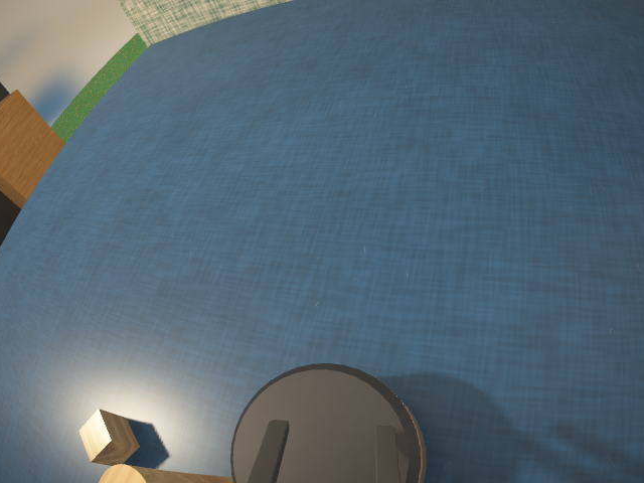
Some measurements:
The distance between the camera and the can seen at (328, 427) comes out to 15 cm.
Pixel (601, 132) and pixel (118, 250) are 40 cm apart.
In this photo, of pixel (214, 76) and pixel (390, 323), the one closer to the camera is pixel (390, 323).
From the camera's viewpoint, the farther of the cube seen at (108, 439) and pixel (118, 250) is pixel (118, 250).
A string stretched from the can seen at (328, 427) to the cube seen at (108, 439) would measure 14 cm.
